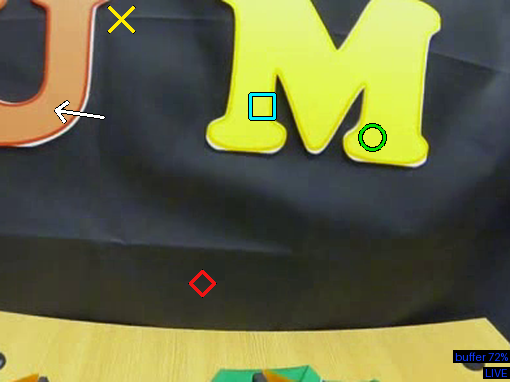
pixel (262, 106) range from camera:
57.4 cm
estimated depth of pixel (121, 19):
51.6 cm
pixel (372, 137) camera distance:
61.2 cm
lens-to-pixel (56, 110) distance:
52.9 cm
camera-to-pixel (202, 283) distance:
62.8 cm
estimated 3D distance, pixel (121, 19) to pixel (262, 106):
24.3 cm
